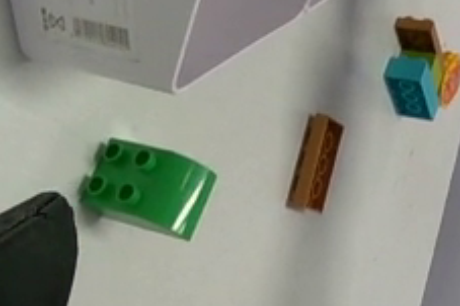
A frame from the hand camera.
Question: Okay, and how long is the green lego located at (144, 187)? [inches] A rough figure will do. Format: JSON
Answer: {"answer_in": 2}

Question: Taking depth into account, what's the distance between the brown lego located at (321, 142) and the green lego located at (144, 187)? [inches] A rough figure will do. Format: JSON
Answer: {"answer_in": 8}

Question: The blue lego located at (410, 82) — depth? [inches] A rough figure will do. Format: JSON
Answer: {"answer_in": 26}

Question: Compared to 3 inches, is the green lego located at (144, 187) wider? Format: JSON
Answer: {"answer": false}

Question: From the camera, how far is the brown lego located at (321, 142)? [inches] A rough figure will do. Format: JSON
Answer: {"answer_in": 21}

